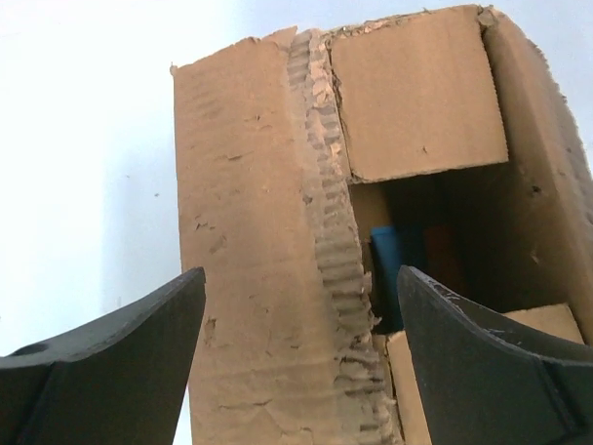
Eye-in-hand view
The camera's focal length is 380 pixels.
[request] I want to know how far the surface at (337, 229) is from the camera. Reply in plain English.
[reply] 17.5 cm.
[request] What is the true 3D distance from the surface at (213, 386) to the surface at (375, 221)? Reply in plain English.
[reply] They're about 23.4 cm apart.
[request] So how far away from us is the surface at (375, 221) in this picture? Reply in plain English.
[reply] Its depth is about 35.7 cm.
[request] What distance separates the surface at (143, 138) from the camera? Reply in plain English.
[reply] It's about 43.3 cm away.
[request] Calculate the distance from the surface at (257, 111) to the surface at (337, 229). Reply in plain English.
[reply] About 7.8 cm, straight-line.
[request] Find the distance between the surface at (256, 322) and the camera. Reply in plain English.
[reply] 17.0 cm or so.
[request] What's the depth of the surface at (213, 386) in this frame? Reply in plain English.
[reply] Somewhere near 16.5 cm.
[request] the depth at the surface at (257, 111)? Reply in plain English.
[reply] 20.2 cm from the camera.
